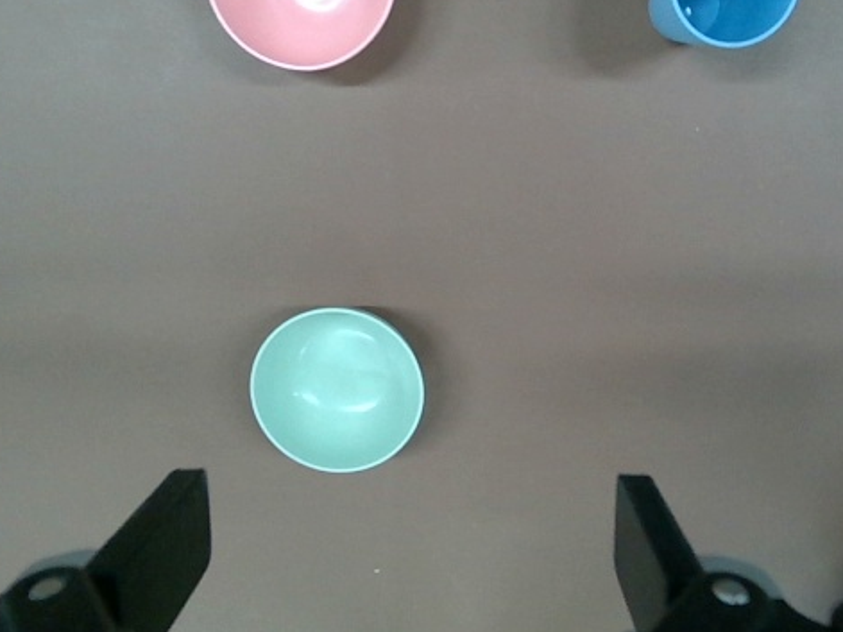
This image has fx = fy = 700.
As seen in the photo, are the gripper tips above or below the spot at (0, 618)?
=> In the photo, the gripper tips are above the spot at (0, 618).
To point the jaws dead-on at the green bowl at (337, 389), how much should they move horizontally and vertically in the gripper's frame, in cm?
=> You'd move 9.2 cm to the left and 11.6 cm down.
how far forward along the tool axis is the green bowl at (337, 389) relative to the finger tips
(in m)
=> About 0.408 m, forward only.
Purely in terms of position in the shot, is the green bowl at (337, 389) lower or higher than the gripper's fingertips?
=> In the shot, the green bowl at (337, 389) appears higher than the gripper's fingertips.
